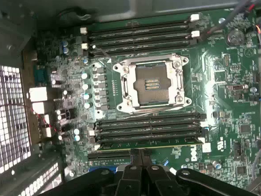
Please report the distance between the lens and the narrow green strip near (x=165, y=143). 24.3 cm
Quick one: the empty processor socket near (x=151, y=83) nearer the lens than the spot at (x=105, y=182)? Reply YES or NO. NO
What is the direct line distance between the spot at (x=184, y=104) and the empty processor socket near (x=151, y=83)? 5.3 cm
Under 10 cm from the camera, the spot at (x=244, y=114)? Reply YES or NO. NO
